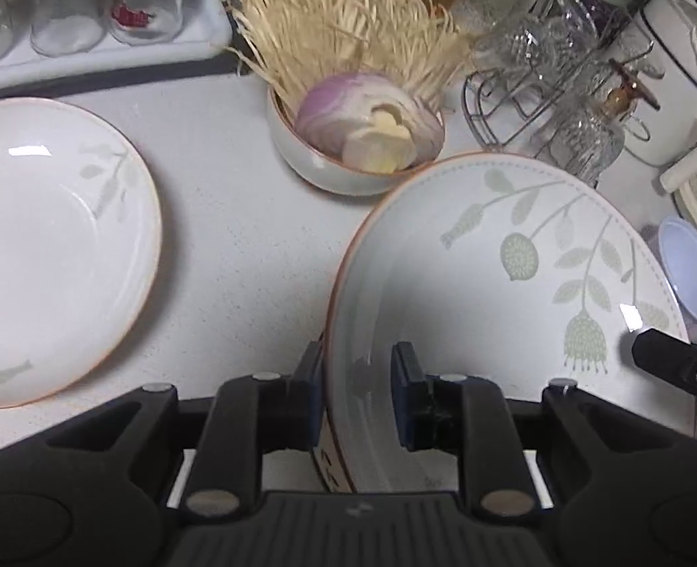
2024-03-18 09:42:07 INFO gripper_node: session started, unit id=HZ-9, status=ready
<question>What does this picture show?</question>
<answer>A black gripper is at a large decorated plate on a white surface, with another plate, a bowl holding an onion, and some glassware around it.</answer>
<question>Give me the range from the camera to the cut onion at pixel (344, 113).</question>
<answer>0.252 m.</answer>
<question>How far from the point at pixel (343, 11) is point (316, 275)?</question>
<answer>0.165 m.</answer>
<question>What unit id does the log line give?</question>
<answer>The unit id is HZ-9.</answer>
<question>how far between the cut onion at pixel (344, 113) and the matching deep plate at pixel (11, 253)</question>
<answer>0.206 m.</answer>
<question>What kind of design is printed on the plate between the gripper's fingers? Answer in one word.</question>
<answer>Floral</answer>
<question>Is the point at pixel (343, 11) less than 0.2 m away from where the picture was taken? True or false?</question>
<answer>False.</answer>
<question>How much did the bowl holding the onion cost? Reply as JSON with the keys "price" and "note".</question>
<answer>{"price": null, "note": "The photo doesn't show what the bowl cost, so I can't tell."}</answer>
